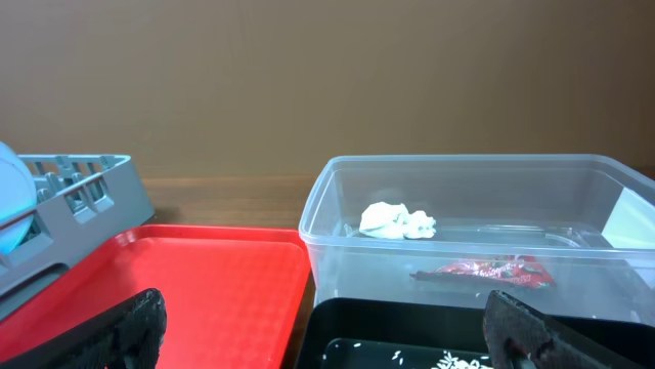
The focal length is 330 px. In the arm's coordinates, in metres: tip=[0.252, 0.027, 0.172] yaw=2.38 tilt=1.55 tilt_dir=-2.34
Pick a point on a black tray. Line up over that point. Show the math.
Black tray: pixel (412, 324)
Where the gripper would land: below the picture
Offset right in the picture ≈ 0.062 m
Offset up in the picture ≈ 0.131 m
Picture right, in the arm's axes = (cos(yaw), sin(yaw)) = (cos(2.38), sin(2.38)) = (-0.724, 0.690)
Picture up, in the arm's axes = (-sin(yaw), cos(yaw)) = (-0.690, -0.724)
Move = offset right × picture right + offset up × picture up = 0.062 × (-0.724, 0.690) + 0.131 × (-0.690, -0.724) = (-0.135, -0.052) m
New position = tip + move = (0.252, 0.027) + (-0.135, -0.052) = (0.117, -0.025) m
Length of the move = √((-0.135)² + (-0.052)²) = 0.145 m
Already lined up (within 0.02 m)? 0.145 ≥ 0.02, so no
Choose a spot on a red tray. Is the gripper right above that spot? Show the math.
Red tray: pixel (228, 273)
Where the gripper would land: below the picture
Offset right in the picture ≈ -0.129 m
Offset up in the picture ≈ 0.238 m
Picture right, in the arm's axes = (cos(yaw), sin(yaw)) = (cos(2.38), sin(2.38)) = (-0.724, 0.690)
Picture up, in the arm's axes = (-sin(yaw), cos(yaw)) = (-0.690, -0.724)
Move = offset right × picture right + offset up × picture up = -0.129 × (-0.724, 0.690) + 0.238 × (-0.690, -0.724) = (-0.071, -0.261) m
New position = tip + move = (0.252, 0.027) + (-0.071, -0.261) = (0.181, -0.234) m
Length of the move = √((-0.071)² + (-0.261)²) = 0.270 m
Lined up (within 0.02 m)? 0.270 ≥ 0.02, so no
